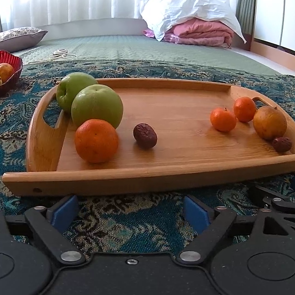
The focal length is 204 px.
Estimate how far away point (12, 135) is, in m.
0.23
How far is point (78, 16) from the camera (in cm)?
133.7
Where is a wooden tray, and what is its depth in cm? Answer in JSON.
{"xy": [160, 178], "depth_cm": 16.2}
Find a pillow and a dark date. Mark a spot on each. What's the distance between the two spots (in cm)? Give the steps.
Pillow: pixel (0, 41), depth ≈ 91.8 cm
Dark date: pixel (145, 135), depth ≈ 20.8 cm
Difference in the image plane ≈ 104.1 cm
Depth difference = 91.8 - 20.8 = 71.0 cm
Straight-line distance = √(difference in the image plane² + depth difference²) = √(104.1² + 71.0²) = 126.0 cm
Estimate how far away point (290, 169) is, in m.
0.19
